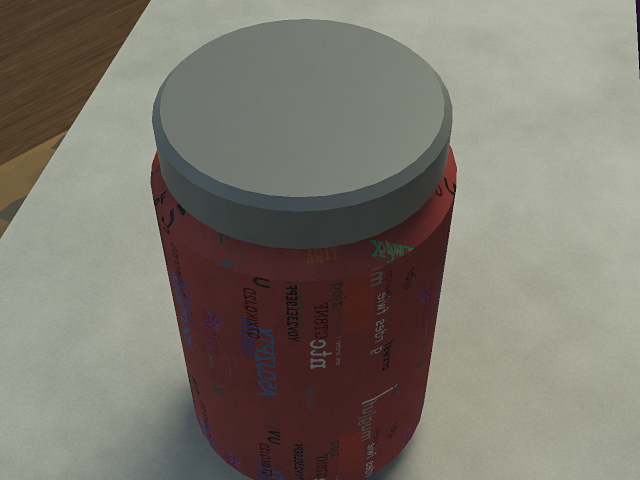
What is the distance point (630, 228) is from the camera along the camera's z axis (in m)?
0.332

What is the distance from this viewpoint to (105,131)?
1.220 feet

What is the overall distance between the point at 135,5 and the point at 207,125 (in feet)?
7.642

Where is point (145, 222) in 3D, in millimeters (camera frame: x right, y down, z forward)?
(-66, -7, 335)

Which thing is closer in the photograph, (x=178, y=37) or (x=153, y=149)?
(x=153, y=149)

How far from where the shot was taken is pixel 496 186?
1.142ft

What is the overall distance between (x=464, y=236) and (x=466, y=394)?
0.229 feet

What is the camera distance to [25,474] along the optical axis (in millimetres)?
264

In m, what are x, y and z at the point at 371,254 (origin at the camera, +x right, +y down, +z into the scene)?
(0.011, 0.003, 0.188)

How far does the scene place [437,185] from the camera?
19.5 cm

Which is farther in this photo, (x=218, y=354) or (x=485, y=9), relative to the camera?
(x=485, y=9)

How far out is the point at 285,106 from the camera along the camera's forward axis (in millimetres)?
194

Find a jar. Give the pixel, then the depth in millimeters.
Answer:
(305,241), 181 millimeters

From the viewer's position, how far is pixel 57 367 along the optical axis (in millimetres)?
290

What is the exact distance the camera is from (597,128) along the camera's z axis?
372 millimetres

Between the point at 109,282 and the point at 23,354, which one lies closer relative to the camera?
the point at 23,354

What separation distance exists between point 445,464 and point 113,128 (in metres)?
0.201

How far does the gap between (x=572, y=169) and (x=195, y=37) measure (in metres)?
0.185
